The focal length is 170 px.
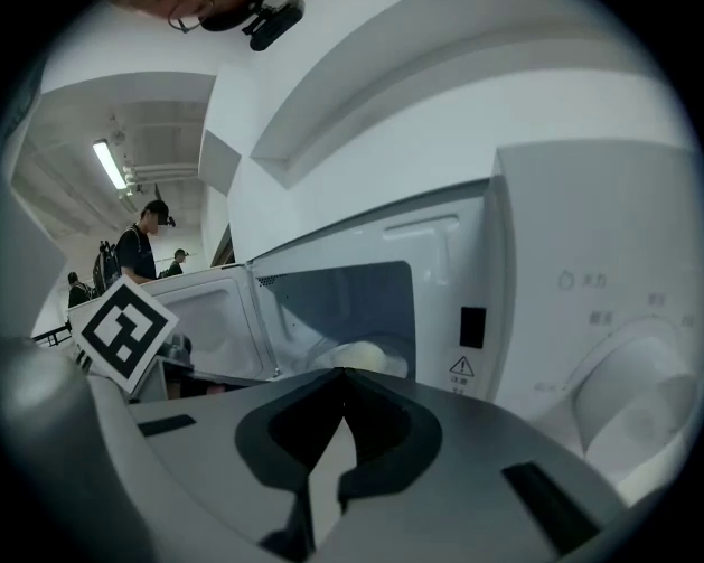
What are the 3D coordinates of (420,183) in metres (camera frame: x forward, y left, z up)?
(0.312, -0.143, 0.206)

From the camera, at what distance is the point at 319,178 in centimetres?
50.6

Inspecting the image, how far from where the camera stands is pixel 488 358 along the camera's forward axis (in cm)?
6.5

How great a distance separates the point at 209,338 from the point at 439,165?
1.757 feet

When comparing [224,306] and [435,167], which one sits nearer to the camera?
[224,306]

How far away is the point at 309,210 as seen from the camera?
1.885 ft

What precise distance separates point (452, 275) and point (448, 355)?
44 millimetres

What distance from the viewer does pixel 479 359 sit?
68 millimetres

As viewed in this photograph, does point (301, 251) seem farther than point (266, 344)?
No

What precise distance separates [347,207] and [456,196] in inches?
17.06

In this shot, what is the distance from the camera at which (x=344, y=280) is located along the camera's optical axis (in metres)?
0.442

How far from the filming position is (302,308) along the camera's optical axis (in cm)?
36.0

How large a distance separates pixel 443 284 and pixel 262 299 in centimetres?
29.1

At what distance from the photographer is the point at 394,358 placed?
254 mm

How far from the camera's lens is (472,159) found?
0.764 feet

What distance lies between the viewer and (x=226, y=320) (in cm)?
24.9

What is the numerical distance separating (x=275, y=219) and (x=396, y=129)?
53.0cm

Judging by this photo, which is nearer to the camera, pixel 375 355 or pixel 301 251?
pixel 301 251

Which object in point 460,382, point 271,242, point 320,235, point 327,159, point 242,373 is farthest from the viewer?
point 271,242

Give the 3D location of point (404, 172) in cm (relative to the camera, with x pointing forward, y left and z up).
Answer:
(32.8, -11.6, 23.9)

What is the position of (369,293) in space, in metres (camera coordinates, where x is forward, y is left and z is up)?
(0.427, -0.046, -0.031)

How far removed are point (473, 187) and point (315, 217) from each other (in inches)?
22.25

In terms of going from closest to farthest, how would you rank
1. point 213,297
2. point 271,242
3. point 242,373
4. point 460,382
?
point 460,382 < point 213,297 < point 242,373 < point 271,242
